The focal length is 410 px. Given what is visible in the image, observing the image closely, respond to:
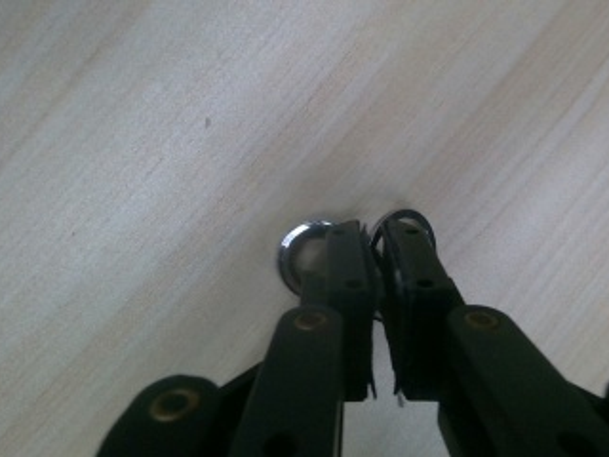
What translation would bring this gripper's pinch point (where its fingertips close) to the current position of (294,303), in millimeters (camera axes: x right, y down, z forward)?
(-20, 14, 7)

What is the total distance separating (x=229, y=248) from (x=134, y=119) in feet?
0.14

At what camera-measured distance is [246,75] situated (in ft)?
0.36

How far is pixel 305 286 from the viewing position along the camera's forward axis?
0.09 m

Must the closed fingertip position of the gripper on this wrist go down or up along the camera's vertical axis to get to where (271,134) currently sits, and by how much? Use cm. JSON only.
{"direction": "up", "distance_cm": 3.3}

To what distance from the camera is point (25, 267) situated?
110 mm

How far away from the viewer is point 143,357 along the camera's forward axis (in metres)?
0.12

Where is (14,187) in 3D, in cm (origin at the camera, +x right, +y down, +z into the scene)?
(-7.2, -1.0, 10.7)

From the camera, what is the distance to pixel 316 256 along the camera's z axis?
0.12 meters

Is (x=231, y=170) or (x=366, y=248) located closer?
(x=366, y=248)

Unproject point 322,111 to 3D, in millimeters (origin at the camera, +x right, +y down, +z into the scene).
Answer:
(5, -32, 114)

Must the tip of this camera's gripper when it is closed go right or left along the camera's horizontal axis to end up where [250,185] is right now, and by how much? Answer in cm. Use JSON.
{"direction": "left", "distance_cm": 3.2}

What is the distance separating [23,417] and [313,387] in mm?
101

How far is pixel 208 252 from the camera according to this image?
11.5cm

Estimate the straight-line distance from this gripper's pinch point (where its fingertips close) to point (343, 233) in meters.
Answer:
0.02

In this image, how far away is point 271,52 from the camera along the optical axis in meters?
0.11

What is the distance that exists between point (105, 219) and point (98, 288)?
1.8 centimetres

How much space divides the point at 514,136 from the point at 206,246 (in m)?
0.10

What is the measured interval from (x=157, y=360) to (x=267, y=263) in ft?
0.13

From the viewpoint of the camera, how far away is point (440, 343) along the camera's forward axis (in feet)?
0.24

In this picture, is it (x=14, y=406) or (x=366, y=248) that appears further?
(x=14, y=406)

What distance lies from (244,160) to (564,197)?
0.10 meters

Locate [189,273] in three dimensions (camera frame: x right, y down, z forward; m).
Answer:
(-0.031, 0.012, 0.115)

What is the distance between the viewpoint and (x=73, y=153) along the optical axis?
0.11 m

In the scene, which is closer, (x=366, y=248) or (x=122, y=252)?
(x=366, y=248)
